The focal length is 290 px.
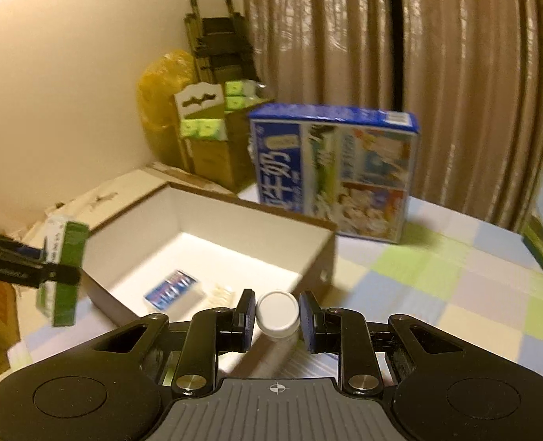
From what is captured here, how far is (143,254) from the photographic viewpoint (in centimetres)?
52.7

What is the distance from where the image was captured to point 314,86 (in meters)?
1.664

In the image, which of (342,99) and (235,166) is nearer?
(235,166)

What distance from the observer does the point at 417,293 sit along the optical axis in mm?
412

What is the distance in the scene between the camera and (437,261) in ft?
1.529

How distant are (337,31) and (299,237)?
1.480 metres

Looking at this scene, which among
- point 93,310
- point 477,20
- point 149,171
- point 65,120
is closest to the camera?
point 93,310

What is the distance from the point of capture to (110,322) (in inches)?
15.80

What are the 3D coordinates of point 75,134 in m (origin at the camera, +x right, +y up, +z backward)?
(-1.107, 0.487, -1.339)

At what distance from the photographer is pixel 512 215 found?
1101 mm

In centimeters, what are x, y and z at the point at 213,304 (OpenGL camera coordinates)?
(-7.8, -11.2, -37.7)

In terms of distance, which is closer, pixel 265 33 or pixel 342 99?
pixel 342 99

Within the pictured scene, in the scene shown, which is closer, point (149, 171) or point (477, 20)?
point (477, 20)

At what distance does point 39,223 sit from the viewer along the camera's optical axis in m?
1.275

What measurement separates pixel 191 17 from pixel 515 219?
7.242 feet

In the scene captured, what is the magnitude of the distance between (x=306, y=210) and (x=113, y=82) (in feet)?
4.901

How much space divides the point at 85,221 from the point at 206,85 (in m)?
0.996

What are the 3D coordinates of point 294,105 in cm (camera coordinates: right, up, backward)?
(4.2, 21.1, -51.3)

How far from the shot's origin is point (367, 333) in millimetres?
79

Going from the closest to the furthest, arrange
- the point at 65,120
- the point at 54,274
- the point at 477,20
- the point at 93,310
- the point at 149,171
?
the point at 54,274 → the point at 93,310 → the point at 477,20 → the point at 65,120 → the point at 149,171

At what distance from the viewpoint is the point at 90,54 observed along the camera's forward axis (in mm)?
1196

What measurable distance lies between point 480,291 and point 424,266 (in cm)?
11.5

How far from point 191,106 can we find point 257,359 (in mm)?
1516
